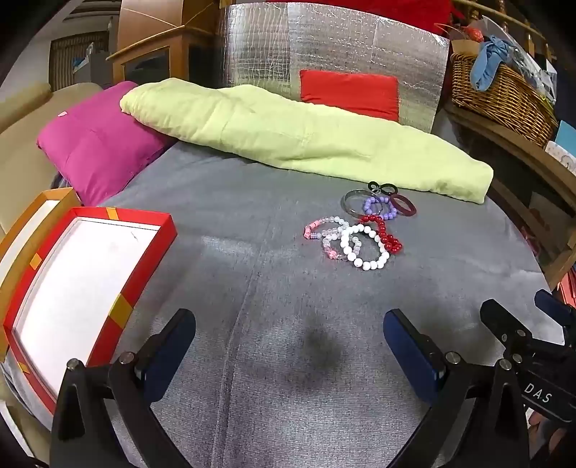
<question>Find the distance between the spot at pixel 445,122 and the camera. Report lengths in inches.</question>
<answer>30.2 in</answer>
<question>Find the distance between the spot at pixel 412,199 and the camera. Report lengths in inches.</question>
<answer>14.3 in</answer>
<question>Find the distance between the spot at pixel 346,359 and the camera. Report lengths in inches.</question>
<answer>6.1 in</answer>
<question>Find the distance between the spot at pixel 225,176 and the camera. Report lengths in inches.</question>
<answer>14.9 in</answer>
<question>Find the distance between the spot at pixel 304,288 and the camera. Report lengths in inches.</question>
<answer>8.3 in</answer>
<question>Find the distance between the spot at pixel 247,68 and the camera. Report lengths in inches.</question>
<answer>30.4 in</answer>
